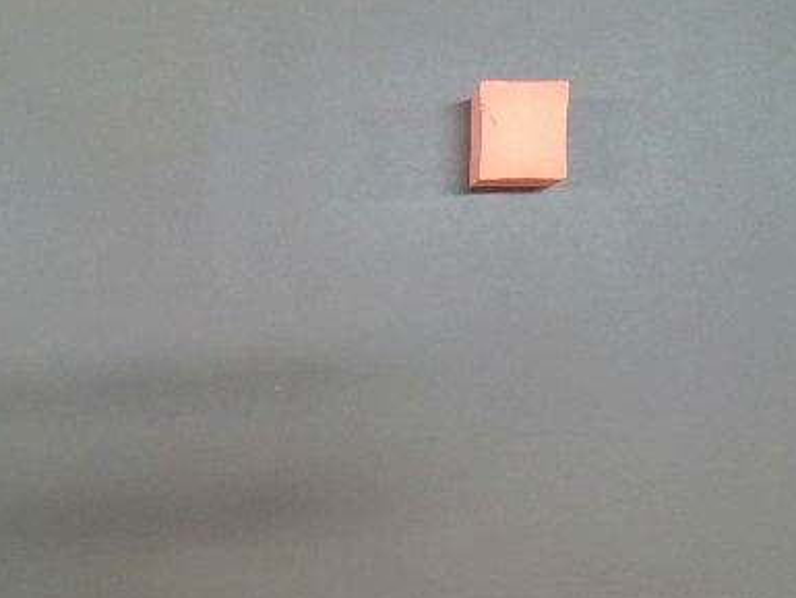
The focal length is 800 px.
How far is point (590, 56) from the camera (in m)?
0.566
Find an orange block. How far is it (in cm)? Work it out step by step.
Location: (519, 135)
Endpoints: (518, 81), (518, 189)
Size in pixels = 189 − 81 = 108 px
True size ≈ 7.0 cm
Depth = focal length × true size / size in pixels = 800 × 7.0 / 108 = 51.9 cm
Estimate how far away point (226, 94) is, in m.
0.574
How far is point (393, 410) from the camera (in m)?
0.618
